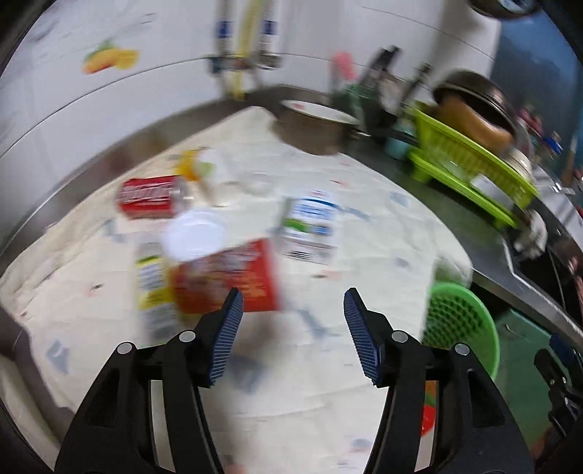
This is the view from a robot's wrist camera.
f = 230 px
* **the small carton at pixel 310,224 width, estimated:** 2.7in
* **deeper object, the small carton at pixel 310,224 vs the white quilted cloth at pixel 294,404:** the small carton
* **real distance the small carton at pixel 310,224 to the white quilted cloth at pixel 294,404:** 8.3in
